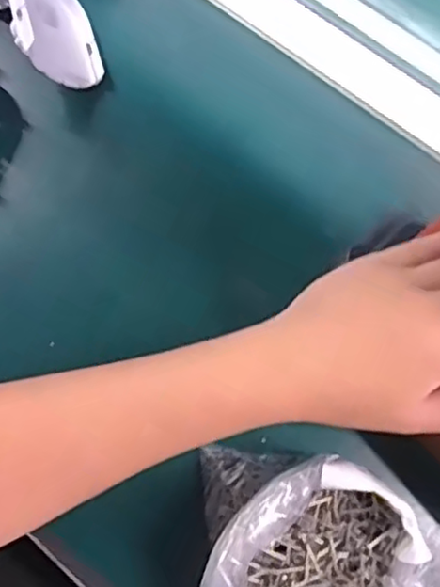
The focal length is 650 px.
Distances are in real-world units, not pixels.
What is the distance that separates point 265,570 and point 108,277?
192 millimetres

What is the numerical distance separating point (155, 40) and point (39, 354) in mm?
235

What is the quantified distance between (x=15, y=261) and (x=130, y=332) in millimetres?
87

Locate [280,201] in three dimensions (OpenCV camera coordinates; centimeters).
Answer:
(4.1, -6.2, 43.6)

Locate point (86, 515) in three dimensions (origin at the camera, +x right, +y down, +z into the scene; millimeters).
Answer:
(-84, 138, 414)

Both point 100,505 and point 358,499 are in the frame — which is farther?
point 100,505

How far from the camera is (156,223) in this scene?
1.381ft

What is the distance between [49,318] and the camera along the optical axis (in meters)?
0.401

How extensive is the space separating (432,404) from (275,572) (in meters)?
0.113

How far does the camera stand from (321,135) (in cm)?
43.8

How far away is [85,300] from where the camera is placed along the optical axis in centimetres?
40.9

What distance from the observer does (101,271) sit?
412 mm

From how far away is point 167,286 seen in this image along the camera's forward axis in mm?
423

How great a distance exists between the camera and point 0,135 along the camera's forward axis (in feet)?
1.414

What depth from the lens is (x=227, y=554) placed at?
1.031ft

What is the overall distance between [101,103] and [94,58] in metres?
0.033

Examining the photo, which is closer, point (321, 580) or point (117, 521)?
point (321, 580)

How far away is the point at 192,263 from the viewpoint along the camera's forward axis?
0.427 meters

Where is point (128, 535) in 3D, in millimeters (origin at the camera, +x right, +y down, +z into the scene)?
(-58, 151, 419)
